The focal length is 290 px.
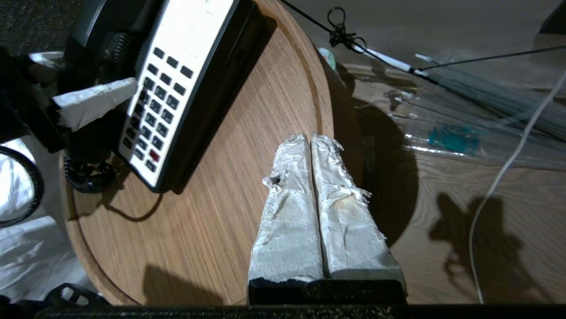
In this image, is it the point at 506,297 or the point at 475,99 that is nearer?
the point at 475,99

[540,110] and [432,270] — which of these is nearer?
[540,110]

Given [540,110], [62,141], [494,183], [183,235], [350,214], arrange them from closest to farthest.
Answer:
1. [350,214]
2. [62,141]
3. [183,235]
4. [540,110]
5. [494,183]

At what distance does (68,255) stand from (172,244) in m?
0.505

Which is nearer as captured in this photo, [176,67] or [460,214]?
[176,67]

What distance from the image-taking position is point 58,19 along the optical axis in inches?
19.63

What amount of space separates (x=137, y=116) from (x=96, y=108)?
4.3cm

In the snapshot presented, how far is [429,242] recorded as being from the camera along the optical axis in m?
0.742

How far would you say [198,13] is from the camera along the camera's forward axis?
25.1cm

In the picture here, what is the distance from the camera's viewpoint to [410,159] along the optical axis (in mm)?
752

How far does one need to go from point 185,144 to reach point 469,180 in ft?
2.251

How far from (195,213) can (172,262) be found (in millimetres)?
68

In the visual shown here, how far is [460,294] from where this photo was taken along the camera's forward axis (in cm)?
71.5

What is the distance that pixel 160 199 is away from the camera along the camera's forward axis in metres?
0.339

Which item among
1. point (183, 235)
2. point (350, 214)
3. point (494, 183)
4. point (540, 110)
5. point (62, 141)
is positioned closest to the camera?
point (350, 214)

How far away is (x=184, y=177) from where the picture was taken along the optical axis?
0.321 metres

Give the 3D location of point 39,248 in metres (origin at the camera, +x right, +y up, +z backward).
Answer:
(-0.512, -0.187, -0.598)

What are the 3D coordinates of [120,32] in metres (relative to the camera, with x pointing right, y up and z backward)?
(-0.155, 0.120, -0.271)

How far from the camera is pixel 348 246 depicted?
0.252ft

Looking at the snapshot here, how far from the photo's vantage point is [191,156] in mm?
304

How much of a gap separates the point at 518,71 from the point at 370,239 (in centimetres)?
60.0

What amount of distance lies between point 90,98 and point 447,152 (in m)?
0.719

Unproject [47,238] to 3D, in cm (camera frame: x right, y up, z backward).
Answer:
(-50.2, -16.8, -60.6)
